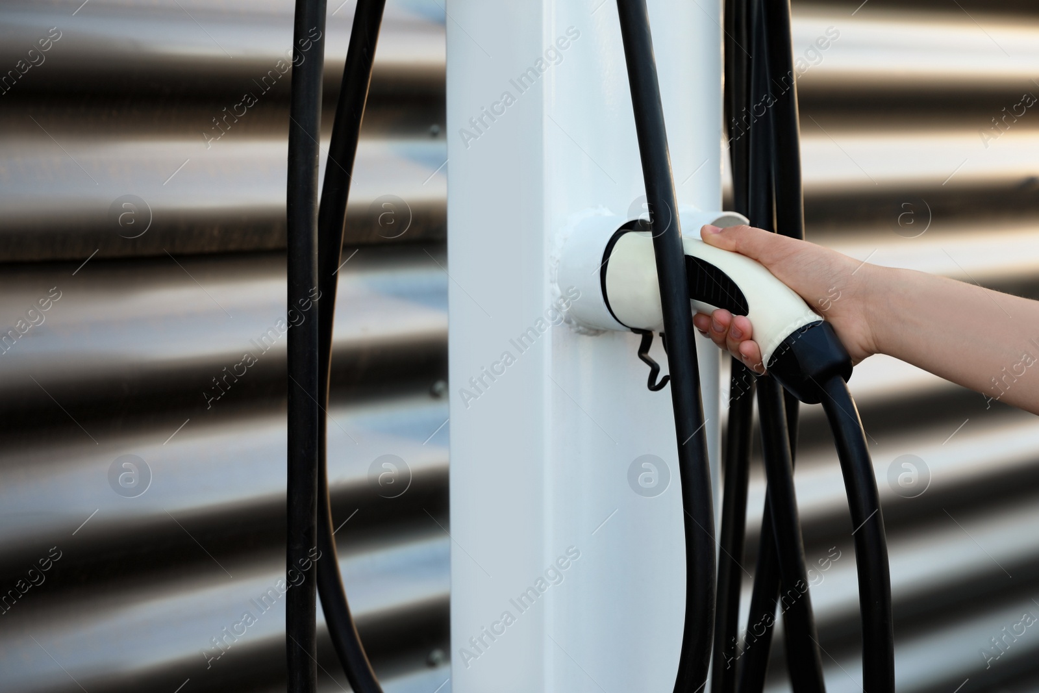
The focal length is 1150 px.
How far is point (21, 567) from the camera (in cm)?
110.6
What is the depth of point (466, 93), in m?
0.942
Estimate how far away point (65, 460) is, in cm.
112.1
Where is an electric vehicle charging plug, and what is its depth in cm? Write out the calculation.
Position in the image: (709, 292)
Edges: (563, 244), (850, 358)
Span in pixels = √((850 - 563)² + (358 - 244)²) = 309 px
Actual span ≈ 22.0 cm
Depth = focal length · actual span / span in pixels = 1150 · 22.0 / 309 = 81.9 cm
